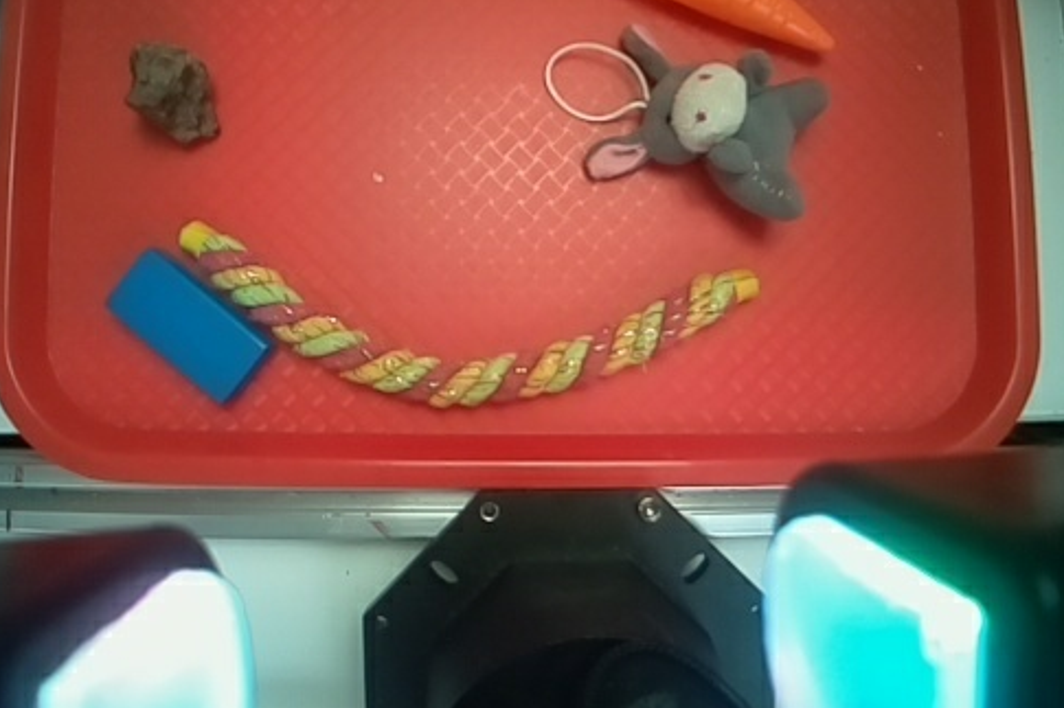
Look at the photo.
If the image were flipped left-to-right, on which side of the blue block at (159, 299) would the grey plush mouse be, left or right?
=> Left.
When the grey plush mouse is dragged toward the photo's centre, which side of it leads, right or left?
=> Left.
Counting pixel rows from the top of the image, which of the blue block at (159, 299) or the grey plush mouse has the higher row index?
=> The blue block.
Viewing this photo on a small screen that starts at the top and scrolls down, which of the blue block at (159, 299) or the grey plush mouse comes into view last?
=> The blue block.
